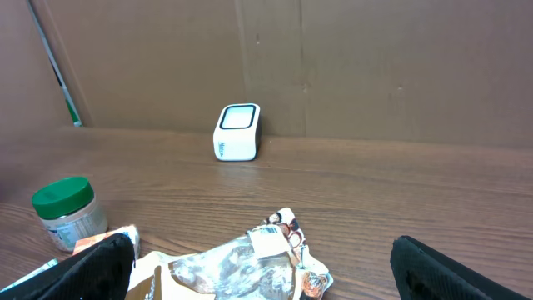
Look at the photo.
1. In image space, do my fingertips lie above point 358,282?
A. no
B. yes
B
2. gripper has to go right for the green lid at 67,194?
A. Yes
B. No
B
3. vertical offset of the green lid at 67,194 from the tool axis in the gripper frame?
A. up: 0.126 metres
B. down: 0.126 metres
B
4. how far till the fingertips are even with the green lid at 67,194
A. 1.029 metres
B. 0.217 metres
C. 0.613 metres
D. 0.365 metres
B
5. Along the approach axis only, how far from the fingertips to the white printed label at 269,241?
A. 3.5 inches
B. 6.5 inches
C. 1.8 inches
B
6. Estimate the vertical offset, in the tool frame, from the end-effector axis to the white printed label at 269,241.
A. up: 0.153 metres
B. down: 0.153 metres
B
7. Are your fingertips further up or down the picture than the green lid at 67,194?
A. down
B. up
A
